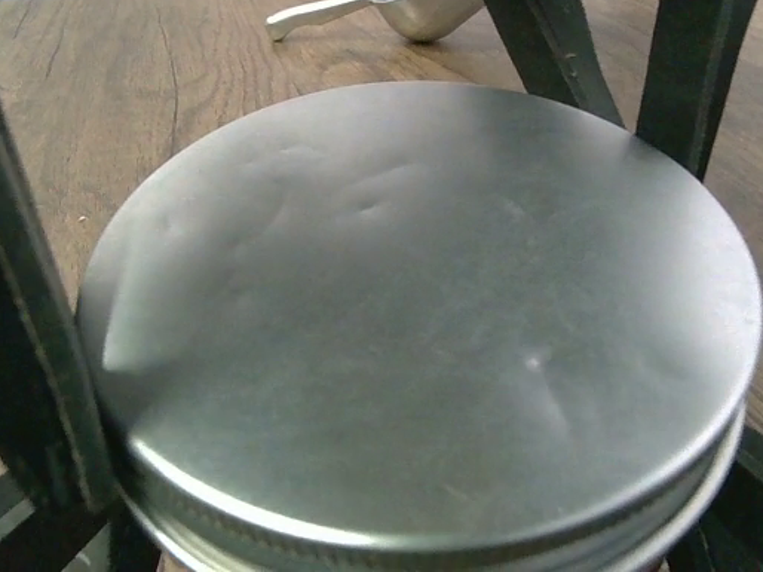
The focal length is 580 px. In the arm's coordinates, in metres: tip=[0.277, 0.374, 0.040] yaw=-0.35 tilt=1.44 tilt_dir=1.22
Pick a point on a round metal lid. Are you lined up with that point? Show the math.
Round metal lid: at (425, 315)
Spot straight below the gripper: (410, 424)
Offset right in the picture: about 0.000 m
Offset up in the picture: about -0.015 m (measured parallel to the ground, though from here the point appears above the landing spot)
Picture right, in the arm's axes = (cos(yaw), sin(yaw)) = (cos(-0.35), sin(-0.35)) = (0.939, -0.343)
Picture up, in the arm's axes = (-sin(yaw), cos(yaw)) = (0.343, 0.939)
Move = offset right * picture right + offset up * picture up = 0.000 * (0.939, -0.343) + (-0.015) * (0.343, 0.939) = (-0.005, -0.014) m
Goal = tip + move = (0.277, 0.374) + (-0.005, -0.014) = (0.272, 0.360) m
Distance to move = sqrt((-0.005)^2 + (-0.014)^2) = 0.015 m
Lined up (within 0.02 m)? 0.015 < 0.02, so yes
